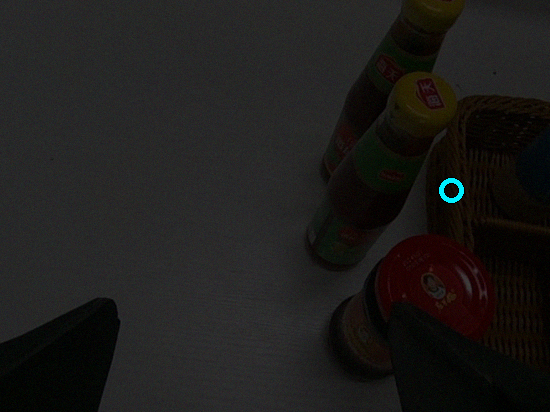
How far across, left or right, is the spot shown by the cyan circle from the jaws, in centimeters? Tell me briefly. 15 cm right, roughly.
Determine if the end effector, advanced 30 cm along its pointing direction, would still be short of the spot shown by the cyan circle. no
